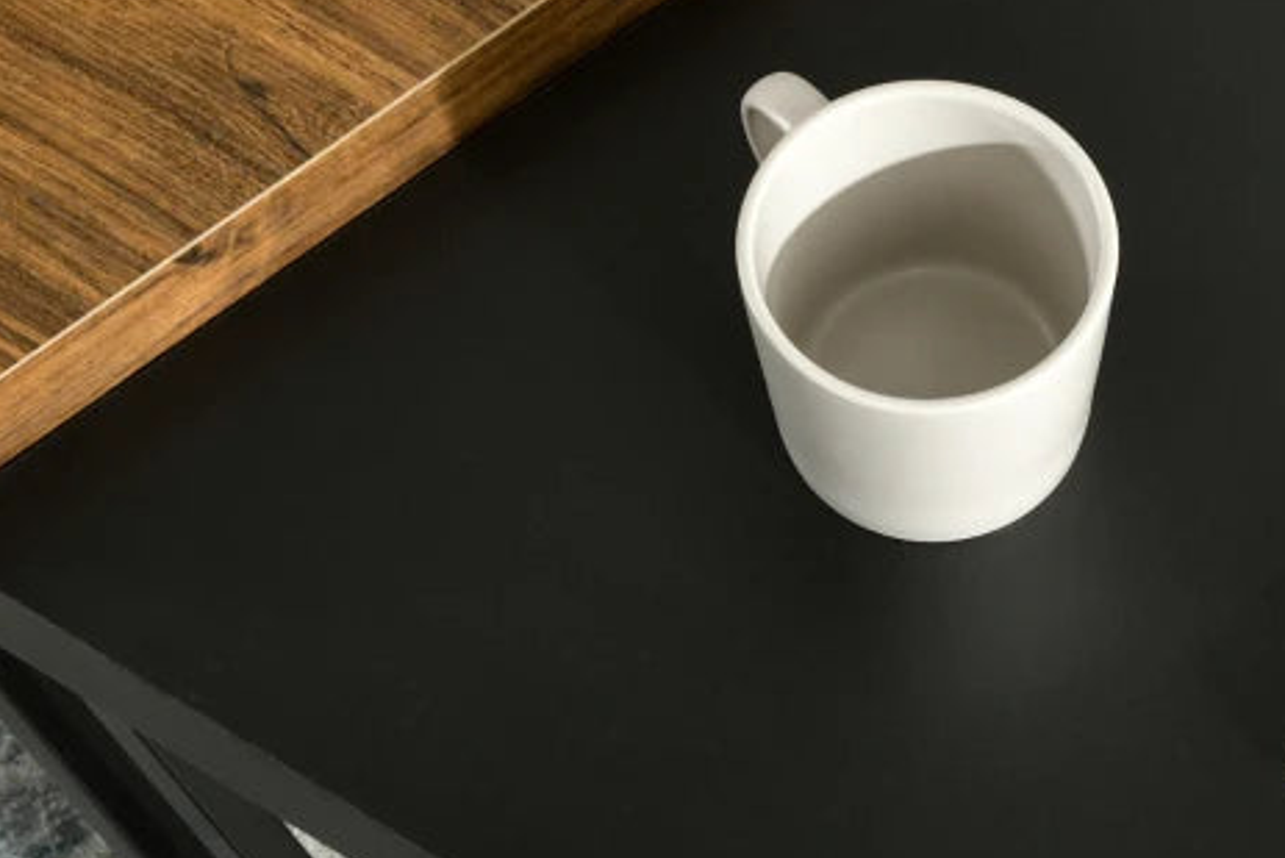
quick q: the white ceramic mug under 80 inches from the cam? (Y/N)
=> Y
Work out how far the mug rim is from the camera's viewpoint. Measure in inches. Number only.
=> 38
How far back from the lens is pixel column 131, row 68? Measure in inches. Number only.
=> 40
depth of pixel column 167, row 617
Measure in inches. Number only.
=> 39
